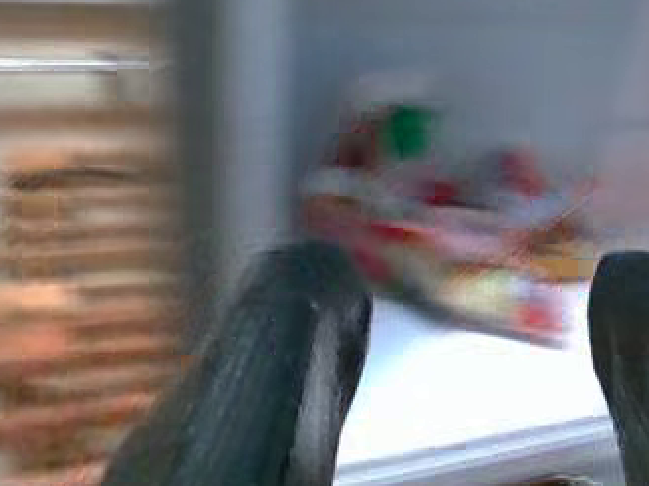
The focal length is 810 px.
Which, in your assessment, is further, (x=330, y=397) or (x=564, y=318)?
(x=564, y=318)

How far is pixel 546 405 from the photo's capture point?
0.37 metres

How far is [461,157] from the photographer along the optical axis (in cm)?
47.5

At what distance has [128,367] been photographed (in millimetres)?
427

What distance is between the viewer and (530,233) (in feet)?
1.42

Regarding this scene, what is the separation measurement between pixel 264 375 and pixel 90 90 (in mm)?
629

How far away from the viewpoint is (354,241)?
1.426 feet

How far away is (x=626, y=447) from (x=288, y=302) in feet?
0.14

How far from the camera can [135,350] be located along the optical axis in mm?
429

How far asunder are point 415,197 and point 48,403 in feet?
0.70

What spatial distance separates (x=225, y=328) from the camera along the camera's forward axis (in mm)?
75

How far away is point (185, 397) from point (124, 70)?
61.8 cm

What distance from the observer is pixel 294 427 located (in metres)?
0.07

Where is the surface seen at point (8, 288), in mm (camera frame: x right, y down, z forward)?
(-175, 25, 470)

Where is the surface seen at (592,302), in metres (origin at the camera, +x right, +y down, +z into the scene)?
(0.034, 0.008, 0.101)

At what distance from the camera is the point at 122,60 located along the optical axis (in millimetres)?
647

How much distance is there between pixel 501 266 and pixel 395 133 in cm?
8.9

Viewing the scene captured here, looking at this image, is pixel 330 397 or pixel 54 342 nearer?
pixel 330 397

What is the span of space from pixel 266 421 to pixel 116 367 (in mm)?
378

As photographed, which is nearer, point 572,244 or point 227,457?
point 227,457

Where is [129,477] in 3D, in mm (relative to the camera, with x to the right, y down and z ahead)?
(-15, 18, 65)
